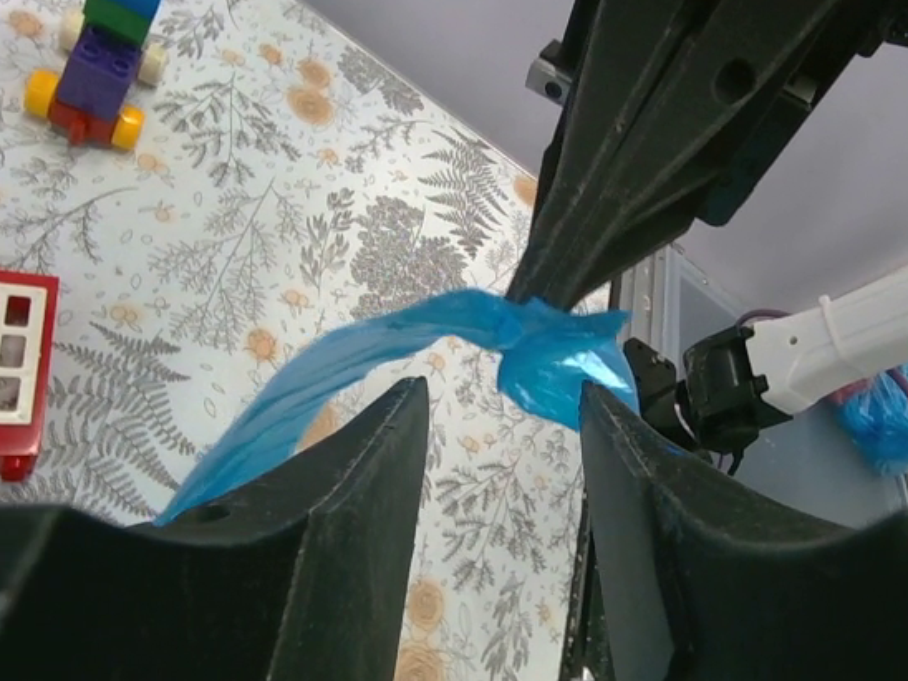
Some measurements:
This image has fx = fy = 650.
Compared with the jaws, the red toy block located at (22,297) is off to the left.
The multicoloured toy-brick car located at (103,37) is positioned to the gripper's left.
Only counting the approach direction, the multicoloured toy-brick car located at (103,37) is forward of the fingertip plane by 28cm.
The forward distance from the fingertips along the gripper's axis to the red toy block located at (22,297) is 13cm.
